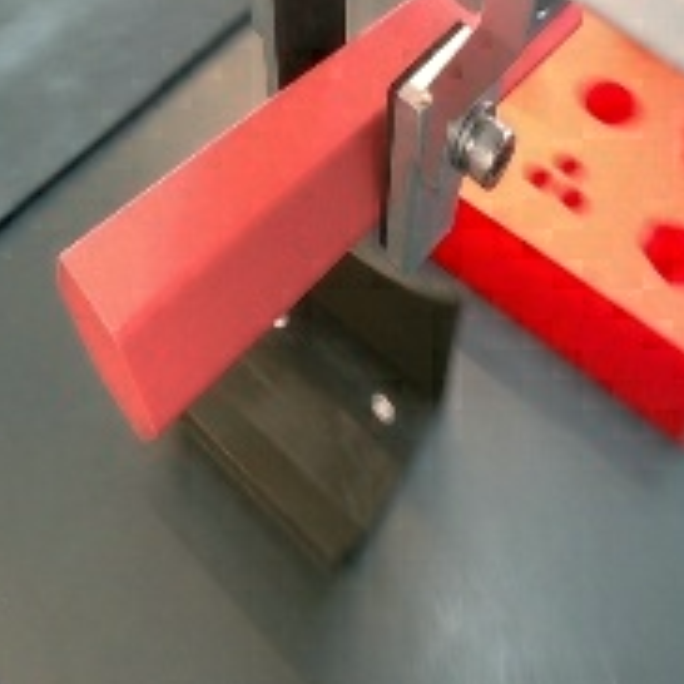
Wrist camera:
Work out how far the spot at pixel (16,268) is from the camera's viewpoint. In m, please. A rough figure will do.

0.37 m from the camera.

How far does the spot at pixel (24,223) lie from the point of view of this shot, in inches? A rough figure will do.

15 in.

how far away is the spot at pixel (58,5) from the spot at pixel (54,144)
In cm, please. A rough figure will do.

It comes to 8 cm.

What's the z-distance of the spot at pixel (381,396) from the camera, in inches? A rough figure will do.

I'd say 13 in.

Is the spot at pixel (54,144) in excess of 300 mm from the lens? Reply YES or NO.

YES

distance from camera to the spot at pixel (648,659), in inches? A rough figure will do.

The camera is 11 in from the spot at pixel (648,659).

